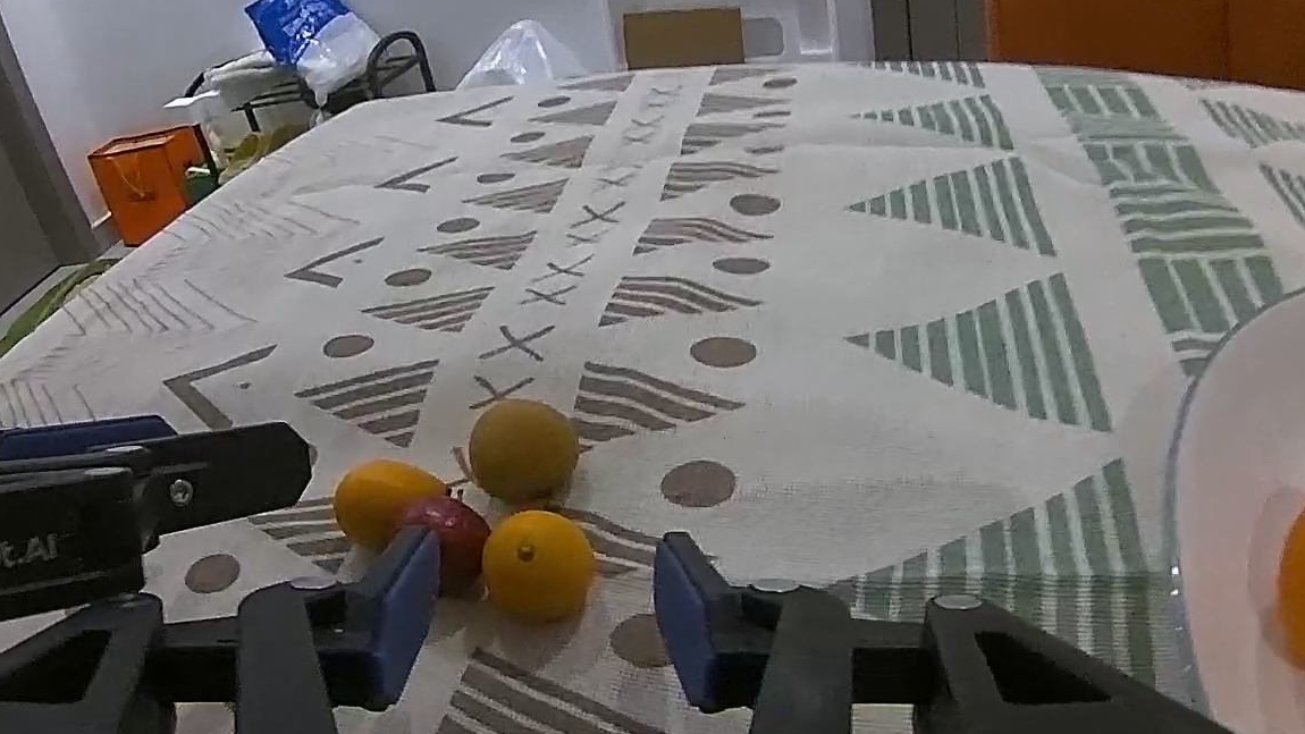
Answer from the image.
Is the white bowl near (1247,413) to the right of the orange citrus near (538,566) or to the left of it, in the image?
right
Would the orange citrus near (538,566) be narrow enough for fingers opened to 0.06 m? Write 1 for yes and 0 for no.
1
I need the yellow-orange fruit near (385,500) at the white bowl near (1247,413). Do I move it left or right in the picture?
right
Hey, in this wrist-cam shot, is the white bowl near (1247,413) down or up from the orange citrus near (538,566)?
up
If the robot picked up the white bowl near (1247,413), would it need to carry it left or right to reach the dull green-yellow fruit near (523,449)?
left
At a 0.01 m opening, is the dull green-yellow fruit near (523,449) narrow enough for the gripper fingers? Write 1 for yes and 0 for no.
0
